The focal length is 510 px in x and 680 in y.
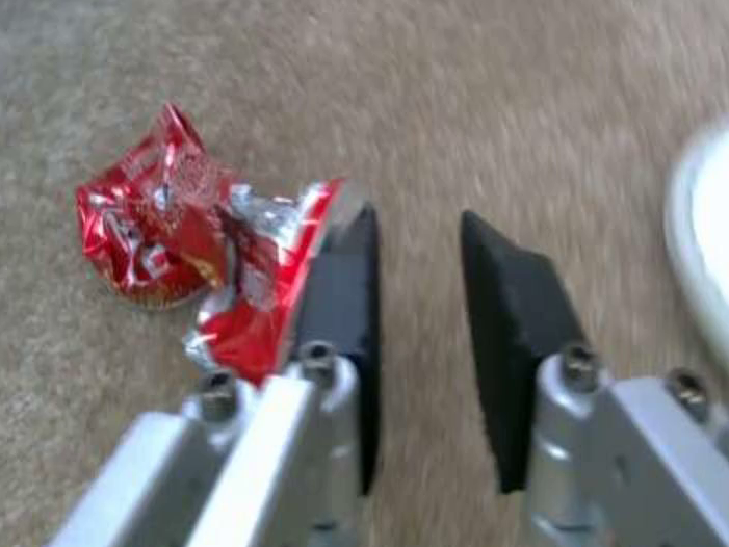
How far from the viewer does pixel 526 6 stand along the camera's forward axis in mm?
226

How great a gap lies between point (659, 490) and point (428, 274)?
11.9cm

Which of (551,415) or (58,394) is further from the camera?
(58,394)

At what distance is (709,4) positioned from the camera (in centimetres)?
22.0

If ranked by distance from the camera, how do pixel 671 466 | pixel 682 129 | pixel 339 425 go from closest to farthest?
pixel 671 466 → pixel 339 425 → pixel 682 129

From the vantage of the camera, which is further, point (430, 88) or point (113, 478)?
point (430, 88)

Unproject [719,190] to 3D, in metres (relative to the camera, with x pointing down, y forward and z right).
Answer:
(-0.023, 0.177, 0.130)

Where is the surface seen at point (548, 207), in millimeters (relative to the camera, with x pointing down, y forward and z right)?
(-19, 185, 69)

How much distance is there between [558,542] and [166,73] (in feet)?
0.69

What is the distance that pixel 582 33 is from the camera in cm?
21.7

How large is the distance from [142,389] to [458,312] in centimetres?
10.7

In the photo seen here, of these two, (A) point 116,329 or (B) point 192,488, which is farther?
(A) point 116,329

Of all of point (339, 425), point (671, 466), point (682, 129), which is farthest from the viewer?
point (682, 129)

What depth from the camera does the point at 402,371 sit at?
6.51 inches

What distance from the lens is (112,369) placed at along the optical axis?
0.566 feet

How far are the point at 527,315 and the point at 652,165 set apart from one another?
0.432 ft

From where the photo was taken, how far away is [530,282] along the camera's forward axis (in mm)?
99

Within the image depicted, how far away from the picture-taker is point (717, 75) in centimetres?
20.4

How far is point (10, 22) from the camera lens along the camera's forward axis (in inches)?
9.68

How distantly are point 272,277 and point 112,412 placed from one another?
63 mm

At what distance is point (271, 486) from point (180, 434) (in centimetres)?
1.8

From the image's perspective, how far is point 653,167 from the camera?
188 mm

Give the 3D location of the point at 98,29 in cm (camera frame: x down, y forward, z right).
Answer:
(-8.7, 24.0, -12.6)
